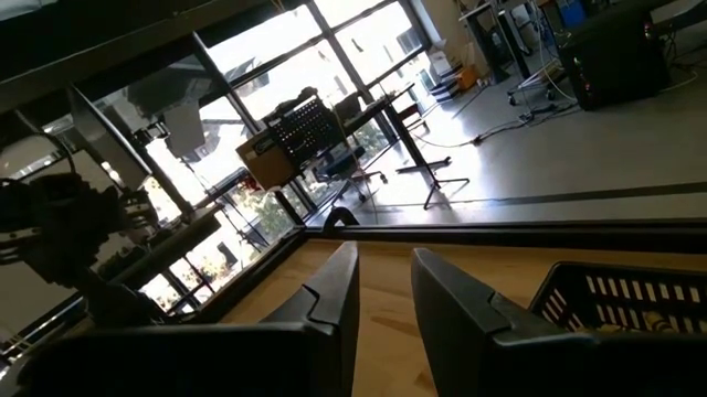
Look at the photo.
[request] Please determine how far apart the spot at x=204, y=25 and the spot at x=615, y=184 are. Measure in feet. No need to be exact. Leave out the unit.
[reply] 13
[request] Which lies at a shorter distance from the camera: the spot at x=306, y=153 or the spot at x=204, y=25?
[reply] spot at x=306, y=153
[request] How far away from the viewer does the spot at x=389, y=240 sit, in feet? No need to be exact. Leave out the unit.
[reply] 2
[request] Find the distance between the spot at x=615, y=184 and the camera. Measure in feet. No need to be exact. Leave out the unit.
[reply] 6
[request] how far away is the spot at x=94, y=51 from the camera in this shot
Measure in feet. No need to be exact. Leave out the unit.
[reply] 10
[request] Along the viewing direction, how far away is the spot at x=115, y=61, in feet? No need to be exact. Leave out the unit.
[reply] 11
